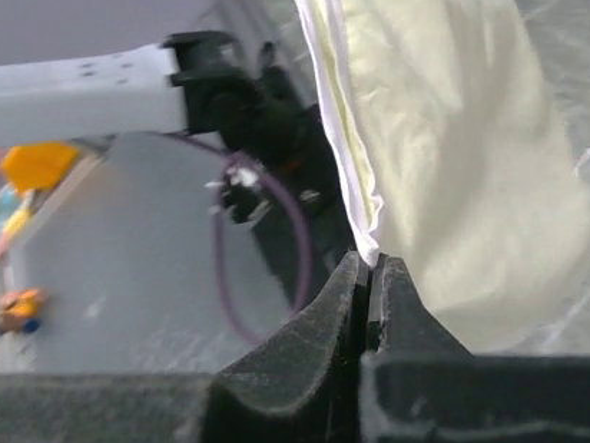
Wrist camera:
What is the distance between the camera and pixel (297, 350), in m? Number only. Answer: 0.090
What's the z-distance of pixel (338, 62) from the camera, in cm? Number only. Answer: 17.9
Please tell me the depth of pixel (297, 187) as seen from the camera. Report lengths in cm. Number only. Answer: 61.4
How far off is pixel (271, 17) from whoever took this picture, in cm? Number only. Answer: 75.1
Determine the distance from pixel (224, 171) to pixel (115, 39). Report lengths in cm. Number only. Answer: 26.6
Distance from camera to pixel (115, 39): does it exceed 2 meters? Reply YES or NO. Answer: NO
